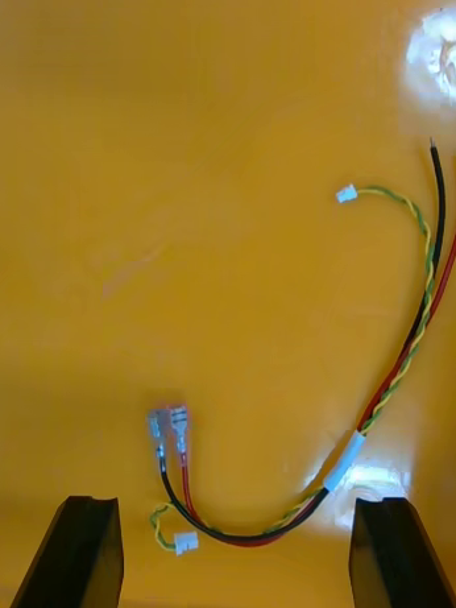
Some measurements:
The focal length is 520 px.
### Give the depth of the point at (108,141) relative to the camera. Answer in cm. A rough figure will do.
15 centimetres.

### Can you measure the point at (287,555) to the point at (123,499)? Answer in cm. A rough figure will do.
7 centimetres.

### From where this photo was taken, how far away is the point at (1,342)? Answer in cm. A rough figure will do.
18 centimetres.

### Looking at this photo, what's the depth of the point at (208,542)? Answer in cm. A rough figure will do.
20 centimetres.

